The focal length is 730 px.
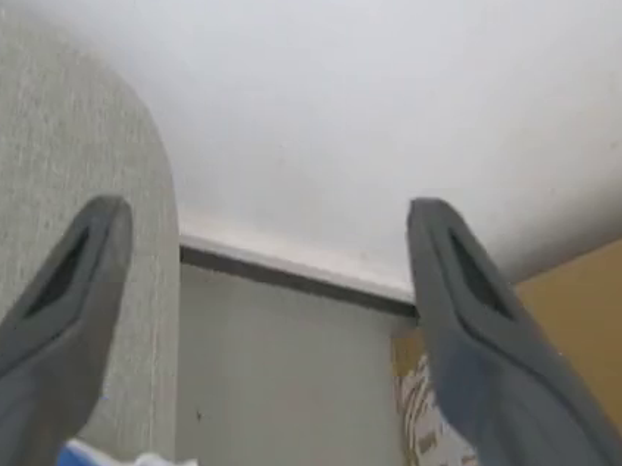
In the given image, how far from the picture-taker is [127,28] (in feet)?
1.509

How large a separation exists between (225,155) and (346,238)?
184mm

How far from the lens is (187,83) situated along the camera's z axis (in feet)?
1.687

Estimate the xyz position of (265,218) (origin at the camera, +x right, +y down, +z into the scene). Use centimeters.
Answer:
(-4.6, -1.5, 69.9)

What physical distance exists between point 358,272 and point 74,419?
28.36 inches

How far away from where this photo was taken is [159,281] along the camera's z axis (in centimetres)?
36.8

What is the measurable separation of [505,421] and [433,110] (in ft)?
1.612

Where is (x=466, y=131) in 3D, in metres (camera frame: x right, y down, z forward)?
(0.121, -0.080, 0.576)

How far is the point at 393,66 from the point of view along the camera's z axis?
502 millimetres

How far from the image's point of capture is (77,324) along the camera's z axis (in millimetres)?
85

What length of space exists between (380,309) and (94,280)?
78.0cm

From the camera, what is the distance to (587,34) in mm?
483

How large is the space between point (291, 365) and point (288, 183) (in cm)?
21.1

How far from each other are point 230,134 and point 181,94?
6.1 cm

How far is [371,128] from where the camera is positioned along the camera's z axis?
0.568 m

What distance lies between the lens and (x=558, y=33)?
0.479m

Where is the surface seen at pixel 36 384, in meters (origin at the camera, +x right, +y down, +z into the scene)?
(-0.029, 0.016, 0.077)

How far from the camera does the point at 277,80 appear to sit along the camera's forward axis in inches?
20.21
